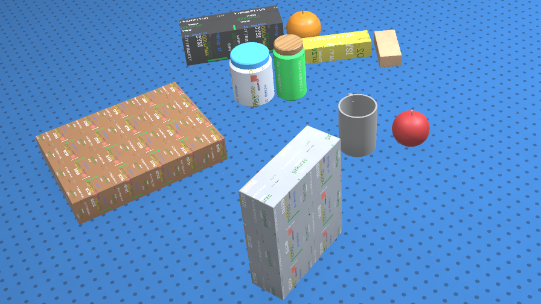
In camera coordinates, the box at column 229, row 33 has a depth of 5.0 ft.
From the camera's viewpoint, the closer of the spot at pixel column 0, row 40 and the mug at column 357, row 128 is the mug at column 357, row 128.
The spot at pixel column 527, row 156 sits 4.1 ft from the camera.
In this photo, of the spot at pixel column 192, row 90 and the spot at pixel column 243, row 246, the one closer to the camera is the spot at pixel column 243, row 246.
